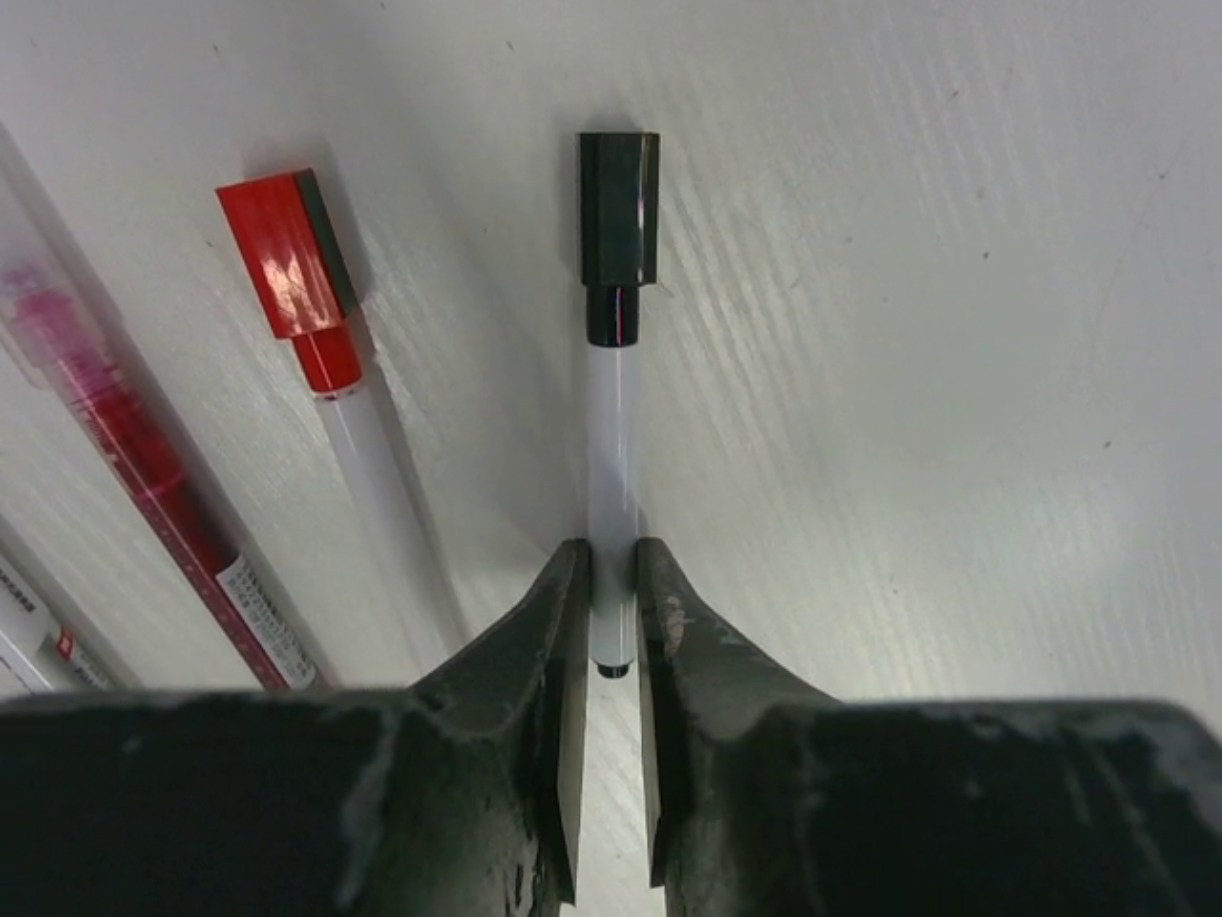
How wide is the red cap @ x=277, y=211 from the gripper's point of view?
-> 1.4 centimeters
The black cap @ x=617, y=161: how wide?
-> 1.2 centimeters
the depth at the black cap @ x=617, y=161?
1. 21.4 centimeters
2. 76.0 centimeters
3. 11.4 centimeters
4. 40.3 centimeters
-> 3
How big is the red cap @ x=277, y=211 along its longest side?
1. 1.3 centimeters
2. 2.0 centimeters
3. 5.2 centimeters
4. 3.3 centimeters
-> 4
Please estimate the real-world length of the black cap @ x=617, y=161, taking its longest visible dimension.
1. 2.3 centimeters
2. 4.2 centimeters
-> 1
